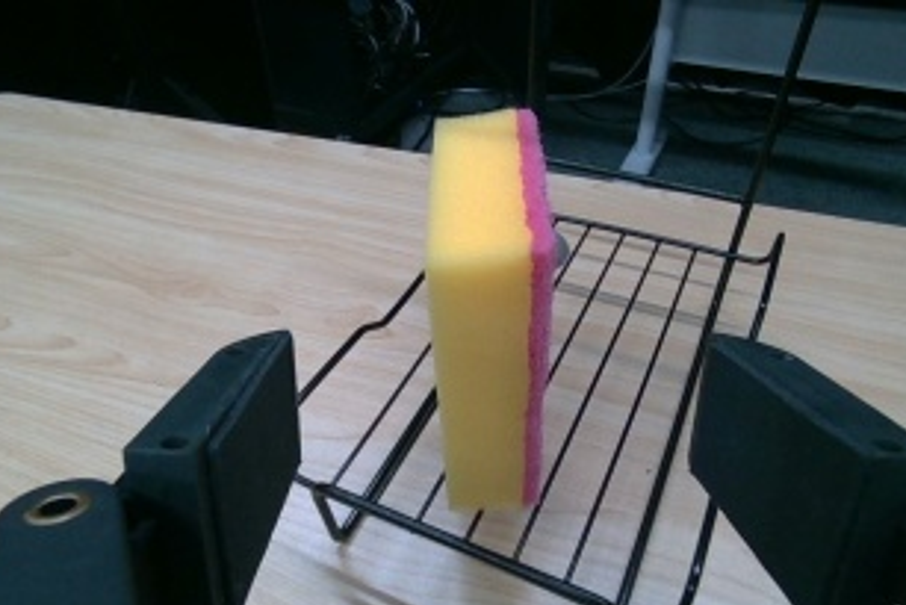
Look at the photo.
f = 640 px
Input: Please work out how wide the sponge seen at x=491, y=231 is. Answer in centimetres. Reply in plain English.
Output: 2.9 centimeters wide.
Input: Say how far the rack seen at x=641, y=281 is from the sponge seen at x=491, y=231. Answer in centimetres. Reply in plain English.
Output: Roughly 21.2 centimeters in a straight line.
Input: How long is the sponge seen at x=491, y=231? Answer in centimetres. Reply in plain English.
Output: About 12.4 centimeters.
Input: the rack seen at x=641, y=281 vs the sponge seen at x=491, y=231, which is further away
Reply in plain English.
Output: The rack sits farther back.
